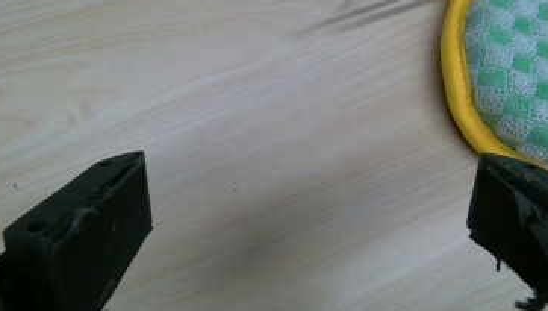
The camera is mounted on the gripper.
Operator: The spot at pixel <361, 194> is how far from the camera?
[a] 6.1 in
[b] 9.1 in
Robot: a
Operator: Give the depth of the spot at pixel <88, 166> relative to the camera.
[a] 10.9 in
[b] 3.2 in
[c] 5.9 in
Robot: c
Operator: Are the camera and the spot at pixel <507, 282> separated by more than 3 in?
[a] Yes
[b] No
Robot: a
Operator: Depth to the spot at pixel <26, 87>, please.
[a] 6.2 in
[b] 2.9 in
[c] 13.2 in
[d] 28.0 in
Robot: a
Operator: What's the distance to the spot at pixel <264, 6> from the camera position?
[a] 3.3 in
[b] 14.9 in
[c] 7.0 in
Robot: c
Operator: I'm wondering how far the spot at pixel <88, 166> is from the spot at pixel <361, 194>.
[a] 2.5 in
[b] 5.0 in
Robot: b
